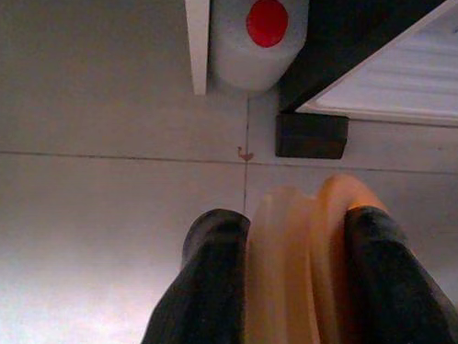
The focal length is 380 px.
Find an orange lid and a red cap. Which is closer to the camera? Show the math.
Orange lid: at (306, 310), depth ≈ 6.9 cm
Red cap: at (266, 21), depth ≈ 39.1 cm
Depths: 6.9 < 39.1
Closer: orange lid
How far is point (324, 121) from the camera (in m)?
0.58
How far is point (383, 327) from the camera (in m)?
0.06
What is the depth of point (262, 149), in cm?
59.9
